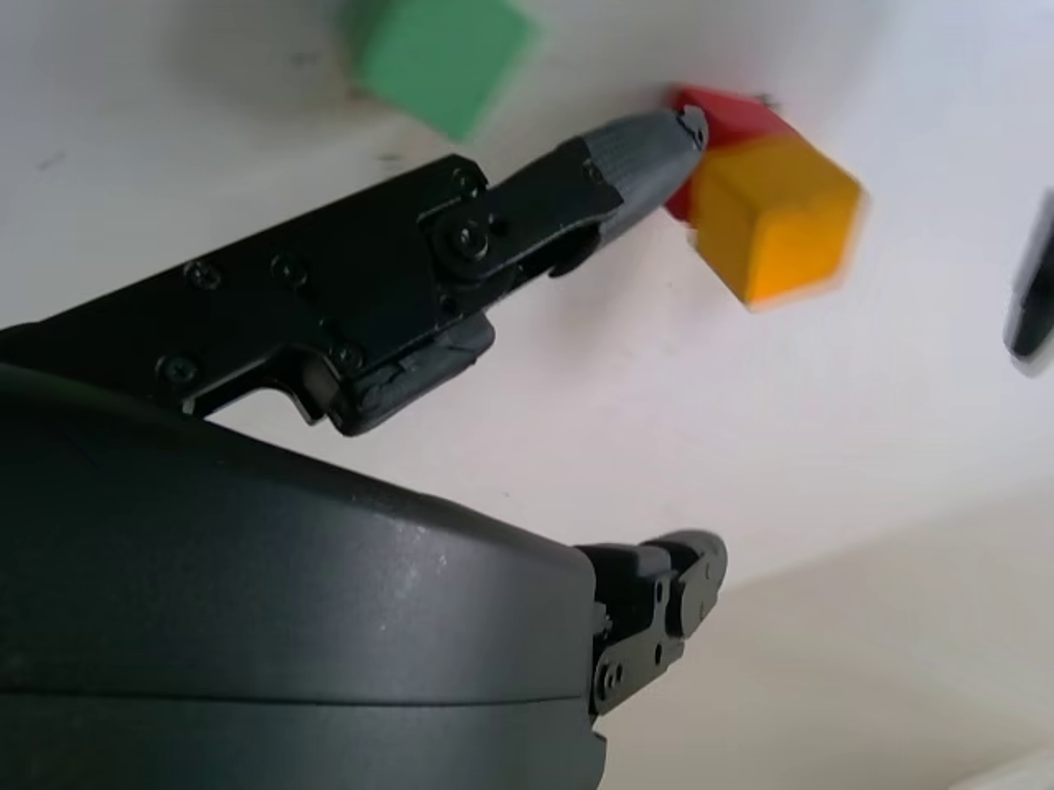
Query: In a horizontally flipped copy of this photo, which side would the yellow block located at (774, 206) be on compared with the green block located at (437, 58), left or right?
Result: Left
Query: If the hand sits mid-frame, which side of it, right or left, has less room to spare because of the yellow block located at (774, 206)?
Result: Right
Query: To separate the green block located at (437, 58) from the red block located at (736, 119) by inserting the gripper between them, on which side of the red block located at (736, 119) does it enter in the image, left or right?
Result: Left
